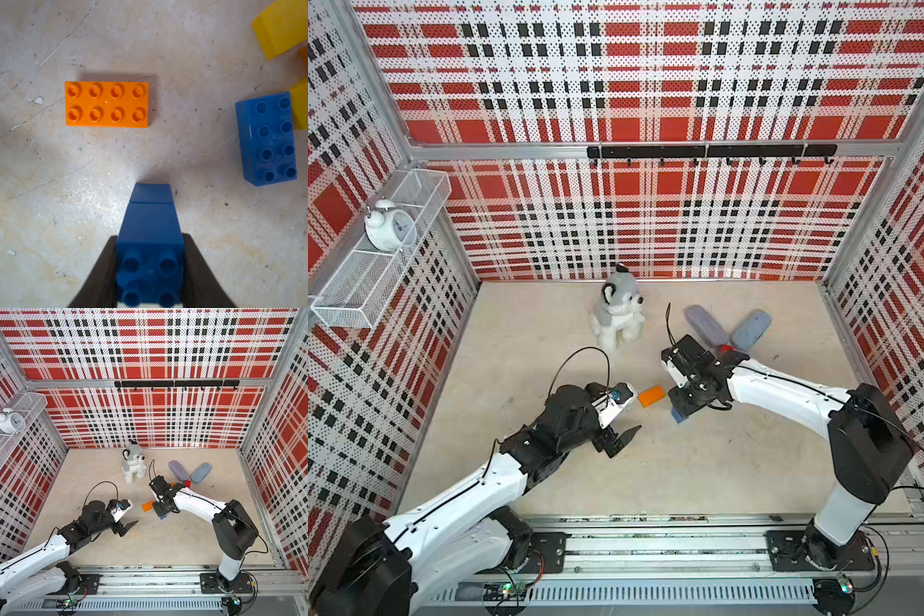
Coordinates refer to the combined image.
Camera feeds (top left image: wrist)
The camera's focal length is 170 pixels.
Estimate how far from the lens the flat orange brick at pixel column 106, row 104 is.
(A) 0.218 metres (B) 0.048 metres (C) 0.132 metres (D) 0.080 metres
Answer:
(C)
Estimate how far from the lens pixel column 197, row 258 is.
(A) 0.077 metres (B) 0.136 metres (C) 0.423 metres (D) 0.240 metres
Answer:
(A)
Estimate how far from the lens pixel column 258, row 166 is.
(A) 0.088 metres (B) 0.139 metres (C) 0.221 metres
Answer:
(B)
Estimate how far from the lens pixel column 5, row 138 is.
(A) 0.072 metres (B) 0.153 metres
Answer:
(B)
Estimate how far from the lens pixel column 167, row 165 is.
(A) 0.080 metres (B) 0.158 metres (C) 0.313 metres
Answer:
(B)
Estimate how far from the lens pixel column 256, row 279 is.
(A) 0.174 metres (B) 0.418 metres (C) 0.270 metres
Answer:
(A)
